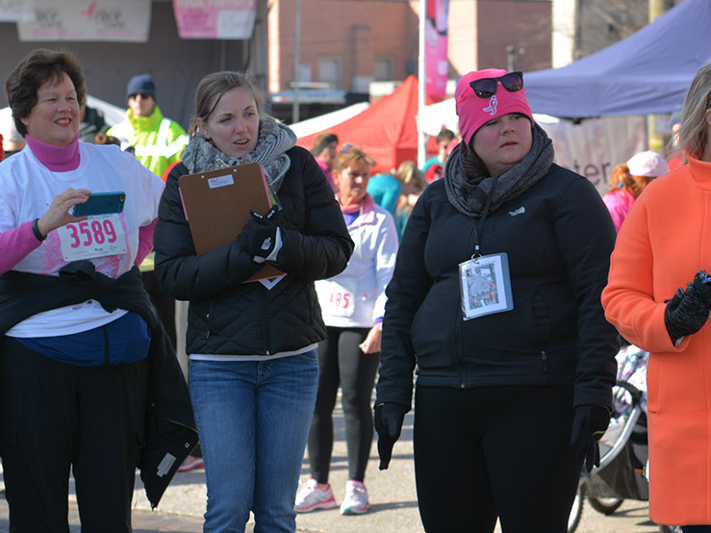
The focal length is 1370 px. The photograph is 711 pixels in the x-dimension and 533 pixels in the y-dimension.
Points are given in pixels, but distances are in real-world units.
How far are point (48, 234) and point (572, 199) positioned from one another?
1.68 m

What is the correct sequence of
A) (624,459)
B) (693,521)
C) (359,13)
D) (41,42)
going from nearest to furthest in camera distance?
(693,521)
(624,459)
(41,42)
(359,13)

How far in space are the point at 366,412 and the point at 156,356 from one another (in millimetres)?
3408

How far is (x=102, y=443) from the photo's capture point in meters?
4.55

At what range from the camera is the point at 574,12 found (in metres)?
53.1

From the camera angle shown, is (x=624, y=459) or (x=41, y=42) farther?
(x=41, y=42)

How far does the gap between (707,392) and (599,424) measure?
37 centimetres

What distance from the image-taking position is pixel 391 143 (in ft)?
66.1

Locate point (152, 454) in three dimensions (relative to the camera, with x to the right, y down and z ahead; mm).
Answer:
(-707, 655, 4753)

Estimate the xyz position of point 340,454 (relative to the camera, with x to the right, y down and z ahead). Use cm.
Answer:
(-11, 134, 980)

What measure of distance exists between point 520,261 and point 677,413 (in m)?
0.66

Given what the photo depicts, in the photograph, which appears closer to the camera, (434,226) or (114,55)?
(434,226)

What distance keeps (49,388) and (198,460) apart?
16.9 feet

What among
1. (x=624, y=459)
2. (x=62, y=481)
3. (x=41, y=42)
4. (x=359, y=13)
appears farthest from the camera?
(x=359, y=13)

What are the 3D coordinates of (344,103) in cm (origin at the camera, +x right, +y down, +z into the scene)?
(-37, -576, 4825)

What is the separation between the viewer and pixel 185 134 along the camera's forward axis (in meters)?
10.6

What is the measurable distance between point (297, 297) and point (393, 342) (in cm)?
41

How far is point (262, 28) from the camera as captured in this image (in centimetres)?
3587

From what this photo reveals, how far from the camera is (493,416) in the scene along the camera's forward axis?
420cm

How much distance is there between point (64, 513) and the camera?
460 cm

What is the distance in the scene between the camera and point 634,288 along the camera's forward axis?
13.1 ft

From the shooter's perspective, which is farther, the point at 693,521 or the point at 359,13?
the point at 359,13

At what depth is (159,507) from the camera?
841cm
